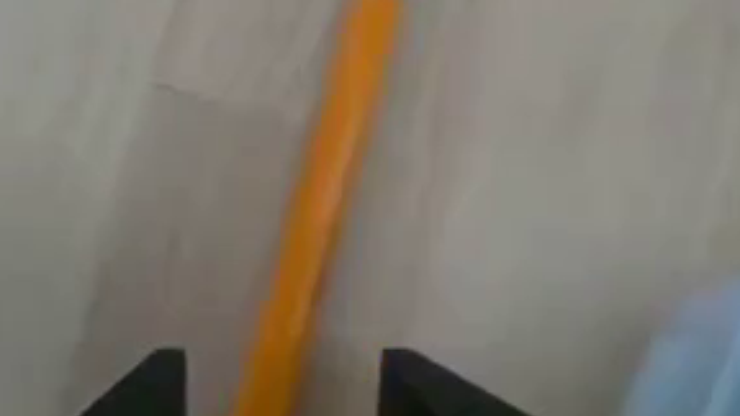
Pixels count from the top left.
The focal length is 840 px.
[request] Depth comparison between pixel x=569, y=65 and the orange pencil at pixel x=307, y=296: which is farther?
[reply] pixel x=569, y=65
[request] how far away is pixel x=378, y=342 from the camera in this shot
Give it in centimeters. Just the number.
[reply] 12.6
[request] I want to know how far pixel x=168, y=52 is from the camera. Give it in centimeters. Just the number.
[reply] 12.3
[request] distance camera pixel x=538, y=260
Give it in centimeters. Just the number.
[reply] 13.4
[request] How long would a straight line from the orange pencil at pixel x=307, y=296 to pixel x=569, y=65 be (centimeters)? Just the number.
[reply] 5.6
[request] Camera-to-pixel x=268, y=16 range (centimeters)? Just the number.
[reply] 12.8
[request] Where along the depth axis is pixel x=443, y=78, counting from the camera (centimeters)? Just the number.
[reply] 13.4
